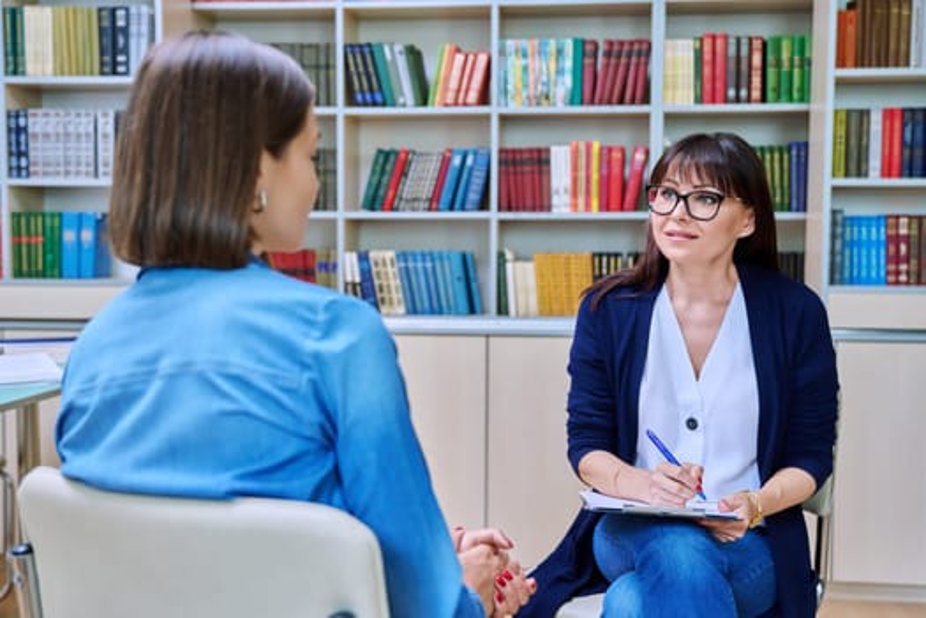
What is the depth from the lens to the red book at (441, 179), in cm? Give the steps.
Opposite edges: (448, 148), (432, 211)
True size across the line of sight ≈ 23.6 cm
Size in pixels = √((448 - 432)² + (211 - 148)²) = 65 px
Focal length ≈ 1000 px
Distance = focal length × true size / size in pixels = 1000 × 23.6 / 65 = 363.1 cm
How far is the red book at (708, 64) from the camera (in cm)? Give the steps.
Opposite edges: (708, 33), (707, 103)
True size across the line of sight ≈ 24.0 cm
Size in pixels = √((708 - 707)² + (103 - 33)²) = 70 px
Distance = focal length × true size / size in pixels = 1000 × 24.0 / 70 = 342.9 cm
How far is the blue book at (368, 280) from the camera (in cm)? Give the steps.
Opposite edges: (366, 250), (377, 311)
True size across the line of sight ≈ 22.3 cm
Size in pixels = √((377 - 366)² + (311 - 250)²) = 62 px
Distance = focal length × true size / size in pixels = 1000 × 22.3 / 62 = 359.7 cm
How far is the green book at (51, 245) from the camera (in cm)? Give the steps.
Opposite edges: (52, 212), (52, 278)
True size across the line of sight ≈ 24.0 cm
Size in pixels = 278 - 212 = 66 px
Distance = focal length × true size / size in pixels = 1000 × 24.0 / 66 = 363.6 cm
